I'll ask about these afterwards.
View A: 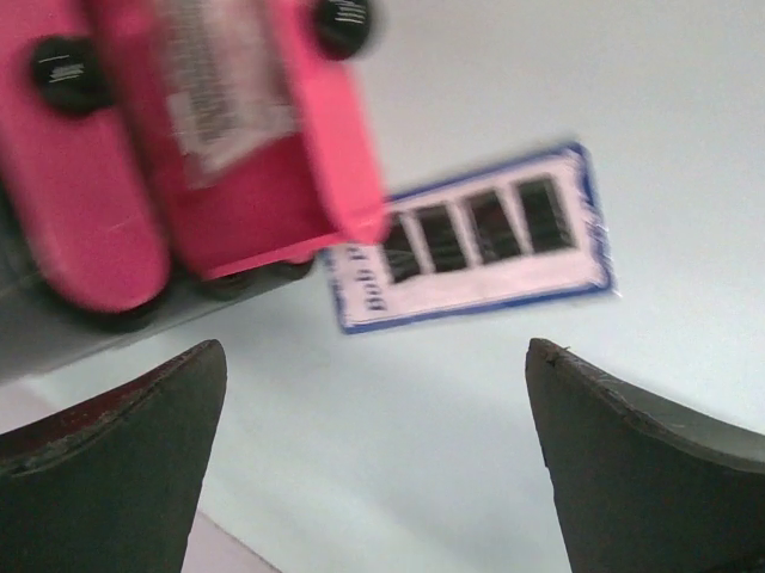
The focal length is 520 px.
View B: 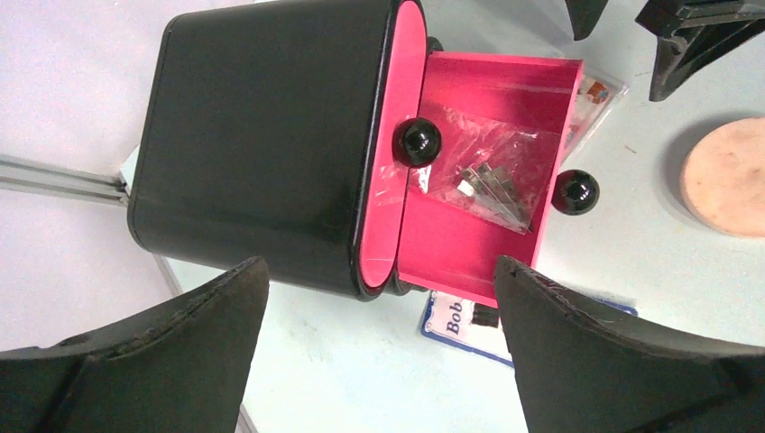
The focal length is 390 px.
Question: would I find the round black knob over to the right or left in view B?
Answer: Right

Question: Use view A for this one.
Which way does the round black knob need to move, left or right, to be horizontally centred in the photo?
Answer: Right

